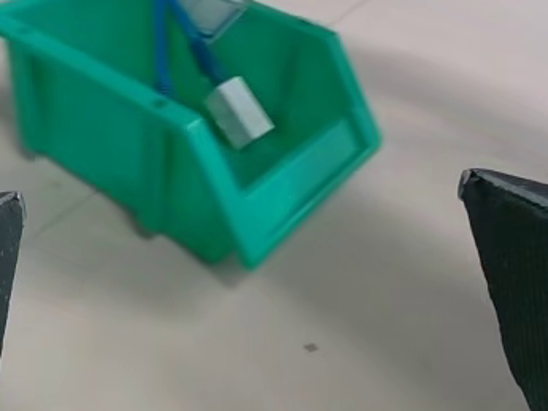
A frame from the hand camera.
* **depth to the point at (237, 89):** 33.8 centimeters
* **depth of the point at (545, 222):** 8.4 centimeters
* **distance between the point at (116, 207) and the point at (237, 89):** 9.2 centimeters
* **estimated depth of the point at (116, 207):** 30.8 centimeters
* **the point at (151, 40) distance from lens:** 35.7 centimeters
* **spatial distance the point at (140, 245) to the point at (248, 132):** 9.0 centimeters
